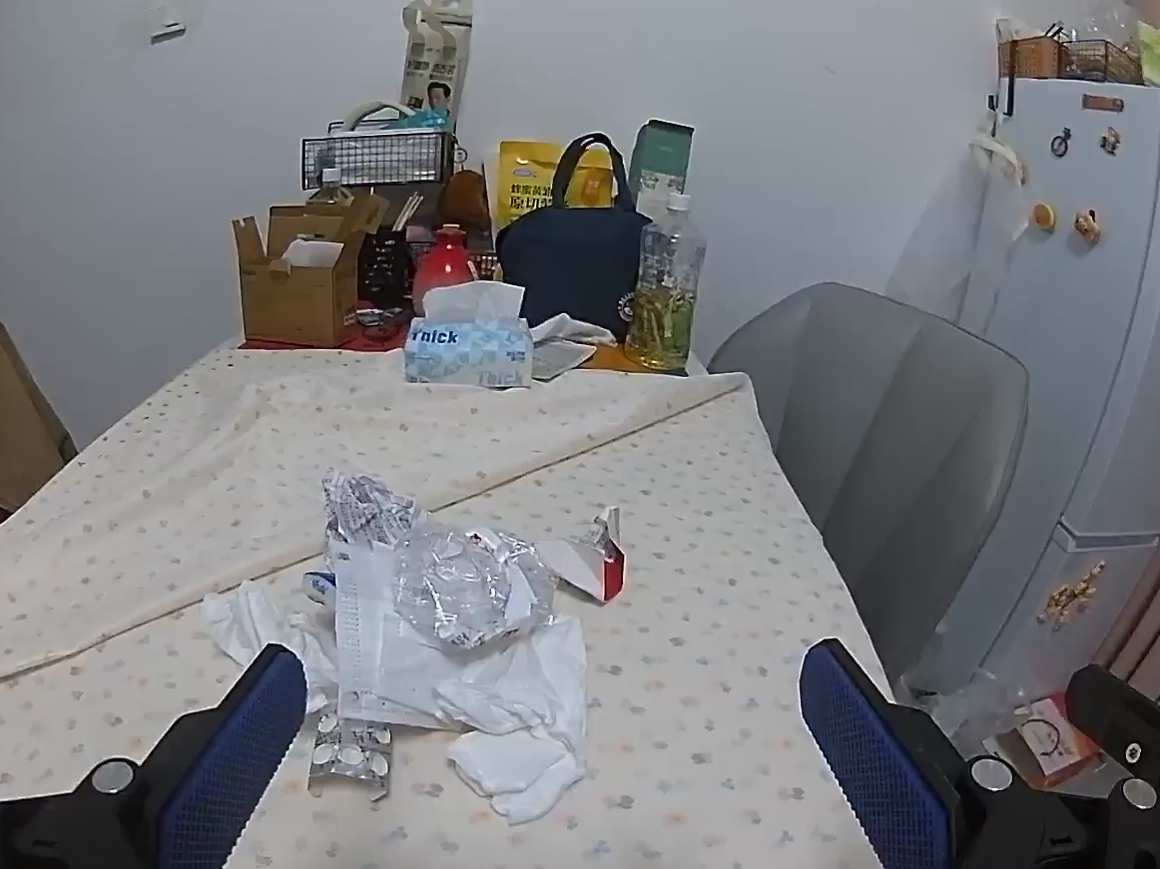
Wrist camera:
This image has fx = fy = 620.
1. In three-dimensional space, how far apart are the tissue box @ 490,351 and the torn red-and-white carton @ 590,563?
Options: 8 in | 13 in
13 in
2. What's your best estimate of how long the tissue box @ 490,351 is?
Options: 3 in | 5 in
5 in
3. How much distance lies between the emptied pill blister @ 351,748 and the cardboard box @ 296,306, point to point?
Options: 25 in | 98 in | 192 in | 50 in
25 in
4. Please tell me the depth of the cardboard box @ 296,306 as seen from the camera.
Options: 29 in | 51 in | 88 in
29 in
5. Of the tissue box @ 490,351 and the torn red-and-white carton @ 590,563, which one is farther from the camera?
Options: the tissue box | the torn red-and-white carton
the tissue box
